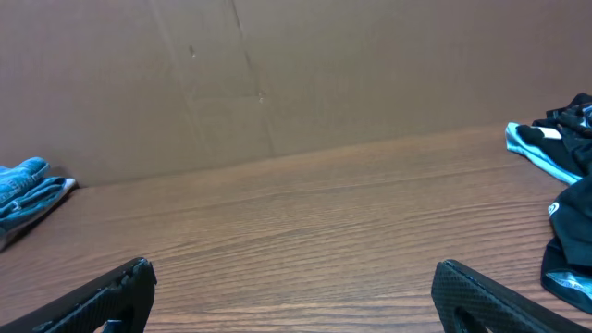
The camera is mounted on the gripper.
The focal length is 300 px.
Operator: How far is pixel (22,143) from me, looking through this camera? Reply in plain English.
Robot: Seen from the camera, pixel (22,143) lies at a depth of 682 mm.
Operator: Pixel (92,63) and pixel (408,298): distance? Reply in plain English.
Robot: The straight-line distance between pixel (92,63) and pixel (408,298) is 666 mm.
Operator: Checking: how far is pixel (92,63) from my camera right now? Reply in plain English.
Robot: Seen from the camera, pixel (92,63) lies at a depth of 580 mm.
